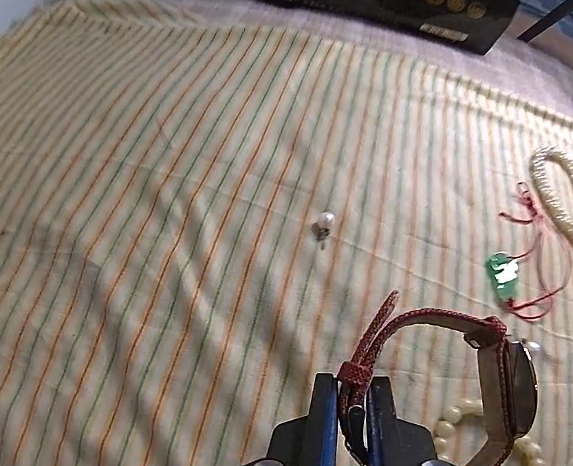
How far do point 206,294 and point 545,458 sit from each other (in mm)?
179

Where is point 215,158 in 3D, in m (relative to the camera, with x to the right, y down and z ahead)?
(-0.038, -0.040, 0.222)

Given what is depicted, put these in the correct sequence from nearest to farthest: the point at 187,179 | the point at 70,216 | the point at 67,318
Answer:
1. the point at 67,318
2. the point at 70,216
3. the point at 187,179

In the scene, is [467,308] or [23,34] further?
[23,34]

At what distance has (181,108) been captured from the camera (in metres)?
0.240

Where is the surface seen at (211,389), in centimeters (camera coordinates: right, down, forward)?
(-3.1, 6.1, 15.9)

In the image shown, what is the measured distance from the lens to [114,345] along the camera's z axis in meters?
0.162

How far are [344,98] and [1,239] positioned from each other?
0.724 ft

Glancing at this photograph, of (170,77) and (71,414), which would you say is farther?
(170,77)

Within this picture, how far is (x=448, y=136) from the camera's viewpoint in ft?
0.879

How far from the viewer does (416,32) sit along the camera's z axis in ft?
1.160

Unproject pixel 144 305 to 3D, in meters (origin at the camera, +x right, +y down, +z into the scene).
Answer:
(-0.061, 0.029, 0.173)

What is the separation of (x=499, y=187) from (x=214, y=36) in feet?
0.738

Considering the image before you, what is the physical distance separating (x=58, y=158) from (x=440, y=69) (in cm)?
28.1

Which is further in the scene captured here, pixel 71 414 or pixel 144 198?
pixel 144 198

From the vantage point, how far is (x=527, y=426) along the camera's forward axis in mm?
99

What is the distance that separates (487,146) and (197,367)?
0.775ft

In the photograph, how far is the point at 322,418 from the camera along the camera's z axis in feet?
0.298

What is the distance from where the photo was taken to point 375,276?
0.198 metres

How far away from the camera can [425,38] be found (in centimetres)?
35.1

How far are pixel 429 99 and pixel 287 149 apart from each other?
123 millimetres

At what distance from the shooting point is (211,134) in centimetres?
23.2

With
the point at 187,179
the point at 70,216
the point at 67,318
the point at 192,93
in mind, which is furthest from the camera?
the point at 192,93
